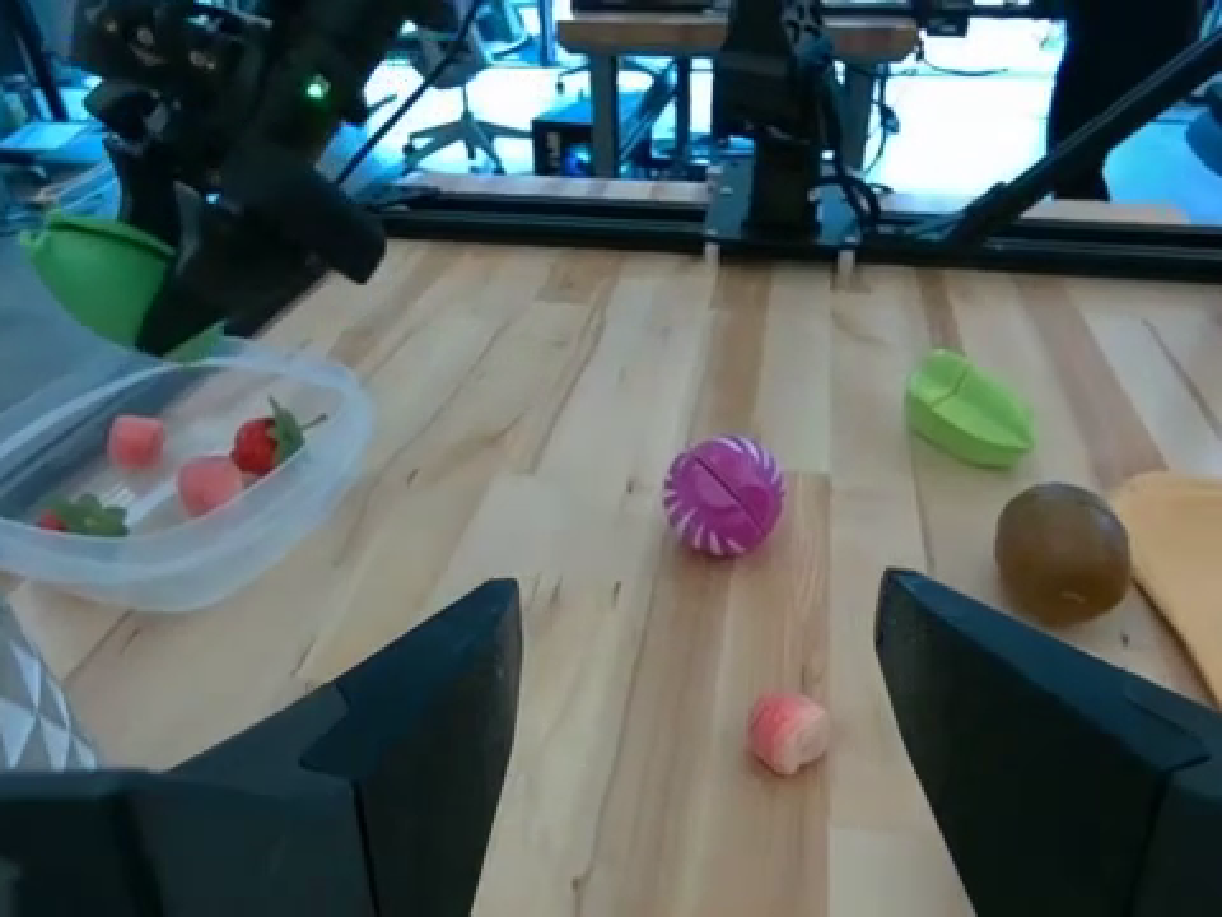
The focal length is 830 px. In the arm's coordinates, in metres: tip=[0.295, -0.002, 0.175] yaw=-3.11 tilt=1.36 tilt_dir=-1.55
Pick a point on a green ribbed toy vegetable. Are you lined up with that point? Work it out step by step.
Green ribbed toy vegetable: at (115, 276)
Spot straight below the gripper: below the picture
Offset right in the picture ≈ -0.220 m
Offset up in the picture ≈ 0.251 m
Picture right, in the arm's axes = (cos(yaw), sin(yaw)) = (cos(-3.11), sin(-3.11)) = (-1.000, -0.032)
Picture up, in the arm's axes = (-sin(yaw), cos(yaw)) = (0.032, -1.000)
Move = offset right * picture right + offset up * picture up = -0.220 * (-1.000, -0.032) + 0.251 * (0.032, -1.000) = (0.228, -0.244) m
New position = tip + move = (0.295, -0.002) + (0.228, -0.244) = (0.523, -0.246) m
Length of the move = sqrt(0.228^2 + (-0.244)^2) = 0.334 m
Lined up (within 0.02 m)? 0.334 >= 0.02, so no
